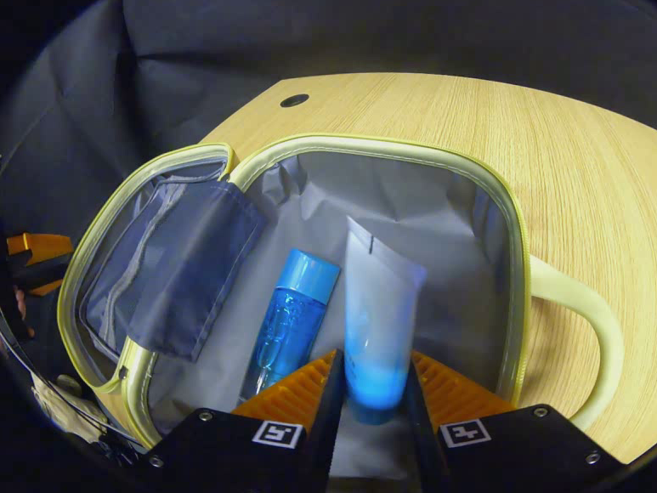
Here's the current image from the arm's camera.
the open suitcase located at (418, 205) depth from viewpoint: 0.20 m
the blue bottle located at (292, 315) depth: 0.17 m
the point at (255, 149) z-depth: 0.38 m
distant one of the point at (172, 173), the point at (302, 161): the point at (172, 173)
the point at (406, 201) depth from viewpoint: 0.20 m
